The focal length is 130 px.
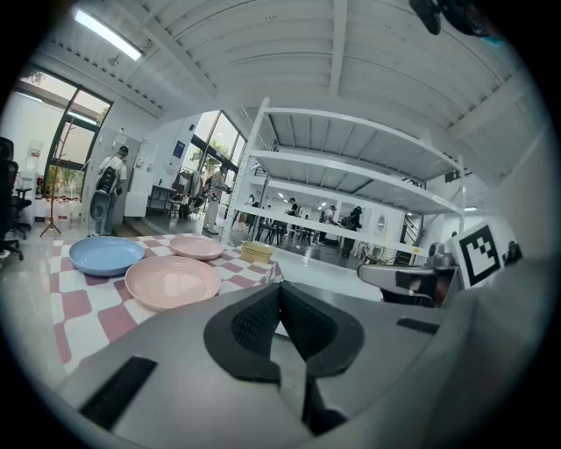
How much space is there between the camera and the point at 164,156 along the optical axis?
2.65 m

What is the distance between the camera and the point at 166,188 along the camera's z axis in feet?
9.35

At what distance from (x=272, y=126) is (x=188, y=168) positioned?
393.9 centimetres

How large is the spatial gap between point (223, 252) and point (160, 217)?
349.3 cm

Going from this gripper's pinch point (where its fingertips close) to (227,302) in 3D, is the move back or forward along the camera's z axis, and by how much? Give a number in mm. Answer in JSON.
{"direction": "back", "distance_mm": 41}

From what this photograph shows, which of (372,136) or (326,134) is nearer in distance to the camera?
(372,136)

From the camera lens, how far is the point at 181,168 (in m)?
3.33

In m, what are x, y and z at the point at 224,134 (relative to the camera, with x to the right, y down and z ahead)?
(-2.471, -3.935, 5.167)

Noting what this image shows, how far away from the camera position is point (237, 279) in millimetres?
430

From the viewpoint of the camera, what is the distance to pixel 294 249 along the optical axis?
11.468 feet

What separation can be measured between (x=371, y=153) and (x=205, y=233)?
3209 millimetres

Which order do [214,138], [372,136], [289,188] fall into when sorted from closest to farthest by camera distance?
1. [372,136]
2. [214,138]
3. [289,188]

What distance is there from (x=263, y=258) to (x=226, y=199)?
6.42 m

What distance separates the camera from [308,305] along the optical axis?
71 millimetres

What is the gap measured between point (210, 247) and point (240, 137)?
7.71 meters

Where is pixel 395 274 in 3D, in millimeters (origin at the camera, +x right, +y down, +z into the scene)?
(153, 70, 132)

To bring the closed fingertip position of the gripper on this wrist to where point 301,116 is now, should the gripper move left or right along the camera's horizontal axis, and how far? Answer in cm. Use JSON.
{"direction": "right", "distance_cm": 17.8}

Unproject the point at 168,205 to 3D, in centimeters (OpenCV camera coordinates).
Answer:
(-316.8, -42.9, 314.2)

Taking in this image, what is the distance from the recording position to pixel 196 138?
376.8 centimetres

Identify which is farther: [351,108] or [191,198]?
[191,198]

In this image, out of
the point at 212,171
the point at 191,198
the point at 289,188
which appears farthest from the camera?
the point at 289,188

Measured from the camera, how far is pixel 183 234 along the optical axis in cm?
72.0

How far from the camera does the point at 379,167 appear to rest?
124.5 centimetres

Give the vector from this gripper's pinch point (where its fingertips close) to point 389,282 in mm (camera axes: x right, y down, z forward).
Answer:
(138, 29, 25)

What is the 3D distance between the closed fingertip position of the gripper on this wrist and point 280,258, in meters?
1.04

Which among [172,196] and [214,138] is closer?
[172,196]

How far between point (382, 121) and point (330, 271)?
172.3 centimetres
